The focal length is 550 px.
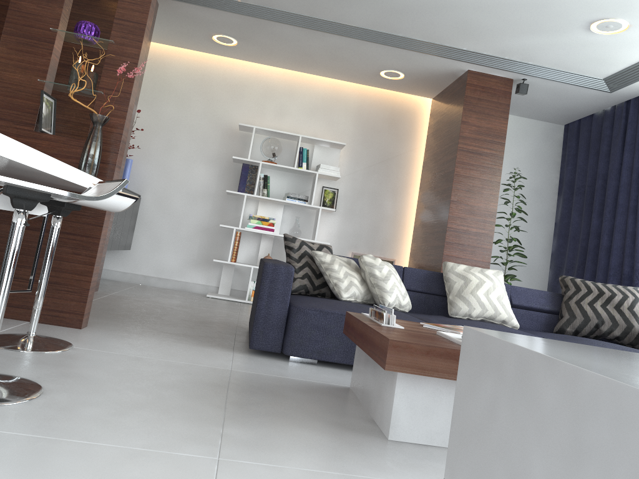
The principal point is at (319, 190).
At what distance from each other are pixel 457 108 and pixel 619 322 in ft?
7.94

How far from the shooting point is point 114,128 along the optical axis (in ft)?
9.81

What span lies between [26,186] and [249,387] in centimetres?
118

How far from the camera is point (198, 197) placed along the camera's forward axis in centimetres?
592

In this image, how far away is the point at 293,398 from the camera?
2191mm

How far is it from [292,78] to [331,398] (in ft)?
14.6

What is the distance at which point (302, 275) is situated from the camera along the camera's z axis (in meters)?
3.59

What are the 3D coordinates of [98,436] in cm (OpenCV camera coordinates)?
(-59, 65, 146)

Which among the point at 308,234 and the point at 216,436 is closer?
the point at 216,436

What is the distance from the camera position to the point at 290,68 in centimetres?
604

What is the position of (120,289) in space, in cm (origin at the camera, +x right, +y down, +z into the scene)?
(-181, 90, 501)

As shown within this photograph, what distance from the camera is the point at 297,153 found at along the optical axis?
5.79 metres

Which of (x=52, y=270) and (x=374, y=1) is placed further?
(x=374, y=1)

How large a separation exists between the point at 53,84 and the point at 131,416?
2.01 metres

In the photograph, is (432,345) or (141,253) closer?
(432,345)

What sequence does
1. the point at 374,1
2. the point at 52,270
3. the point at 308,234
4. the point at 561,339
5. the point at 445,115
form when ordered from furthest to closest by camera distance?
1. the point at 308,234
2. the point at 445,115
3. the point at 374,1
4. the point at 561,339
5. the point at 52,270

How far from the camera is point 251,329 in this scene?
3009 millimetres

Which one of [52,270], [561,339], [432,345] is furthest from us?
[561,339]

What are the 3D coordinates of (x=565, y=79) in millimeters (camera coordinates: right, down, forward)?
(2256, -1019, 5064)

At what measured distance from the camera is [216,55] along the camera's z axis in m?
6.11

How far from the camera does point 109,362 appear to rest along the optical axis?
2.27m

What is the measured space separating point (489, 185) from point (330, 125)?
1.93 metres

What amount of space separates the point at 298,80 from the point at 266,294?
370 centimetres
